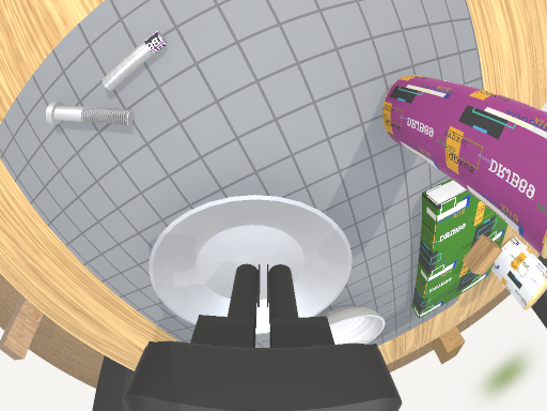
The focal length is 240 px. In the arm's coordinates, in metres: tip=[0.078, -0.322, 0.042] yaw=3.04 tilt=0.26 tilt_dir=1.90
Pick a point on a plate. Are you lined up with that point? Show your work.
Plate: pixel (254, 238)
Spot straight below the gripper: (257, 226)
Error right in the image ≈ -0.002 m
Error up in the image ≈ -0.010 m
Image right, in the arm's axes = (cos(yaw), sin(yaw)) = (cos(3.04), sin(3.04)) = (-0.995, 0.101)
Image up, in the arm's axes = (-sin(yaw), cos(yaw)) = (-0.101, -0.995)
Move = error right · image right + error up · image up = -0.002 · (-0.995, 0.101) + (-0.010) · (-0.101, -0.995) = (0.003, 0.010) m
Goal = tip + move = (0.078, -0.322) + (0.003, 0.010) = (0.081, -0.312) m
Length of the move = √(0.003² + 0.010²) = 0.010 m
Lined up (within 0.02 m)? 0.010 < 0.02, so yes
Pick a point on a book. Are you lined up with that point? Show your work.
Book: pixel (450, 244)
Spot straight below the gripper: (257, 226)
Error right in the image ≈ 0.191 m
Error up in the image ≈ -0.025 m
Image right, in the arm's axes = (cos(yaw), sin(yaw)) = (cos(3.04), sin(3.04)) = (-0.995, 0.101)
Image up, in the arm's axes = (-sin(yaw), cos(yaw)) = (-0.101, -0.995)
Move = error right · image right + error up · image up = 0.191 · (-0.995, 0.101) + (-0.025) · (-0.101, -0.995) = (-0.188, 0.044) m
Goal = tip + move = (0.078, -0.322) + (-0.188, 0.044) = (-0.110, -0.278) m
Length of the move = √((-0.188)² + 0.044²) = 0.193 m
Lined up (within 0.02 m)? 0.193 ≥ 0.02, so no
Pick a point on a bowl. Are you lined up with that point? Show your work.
Bowl: pixel (355, 326)
Spot straight below the gripper: (257, 226)
Error right in the image ≈ 0.126 m
Error up in the image ≈ -0.173 m
Image right, in the arm's axes = (cos(yaw), sin(yaw)) = (cos(3.04), sin(3.04)) = (-0.995, 0.101)
Image up, in the arm's axes = (-sin(yaw), cos(yaw)) = (-0.101, -0.995)
Move = error right · image right + error up · image up = 0.126 · (-0.995, 0.101) + (-0.173) · (-0.101, -0.995) = (-0.108, 0.185) m
Goal = tip + move = (0.078, -0.322) + (-0.108, 0.185) = (-0.030, -0.137) m
Length of the move = √((-0.108)² + 0.185²) = 0.214 m
Lined up (within 0.02 m)? 0.214 ≥ 0.02, so no
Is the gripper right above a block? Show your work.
Block: pixel (482, 255)
Spot straight below the gripper: (257, 226)
Error right in the image ≈ 0.243 m
Error up in the image ≈ -0.035 m
Image right, in the arm's axes = (cos(yaw), sin(yaw)) = (cos(3.04), sin(3.04)) = (-0.995, 0.101)
Image up, in the arm's axes = (-sin(yaw), cos(yaw)) = (-0.101, -0.995)
Move = error right · image right + error up · image up = 0.243 · (-0.995, 0.101) + (-0.035) · (-0.101, -0.995) = (-0.238, 0.059) m
Goal = tip + move = (0.078, -0.322) + (-0.238, 0.059) = (-0.160, -0.263) m
Length of the move = √((-0.238)² + 0.059²) = 0.245 m
Lined up (within 0.02 m)? 0.245 ≥ 0.02, so no
